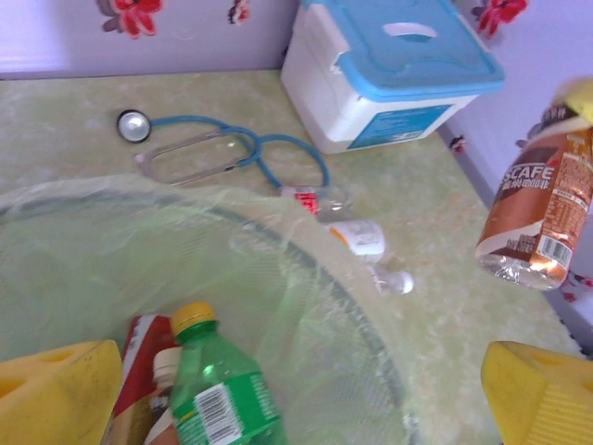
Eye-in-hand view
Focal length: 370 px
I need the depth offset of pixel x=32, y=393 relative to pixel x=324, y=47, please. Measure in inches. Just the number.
-17.4
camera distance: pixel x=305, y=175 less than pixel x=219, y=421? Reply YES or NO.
NO
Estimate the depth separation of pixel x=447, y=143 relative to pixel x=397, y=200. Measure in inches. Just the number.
7.6
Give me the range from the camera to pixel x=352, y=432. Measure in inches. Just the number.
7.9
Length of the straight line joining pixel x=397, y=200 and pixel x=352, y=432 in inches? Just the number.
19.4
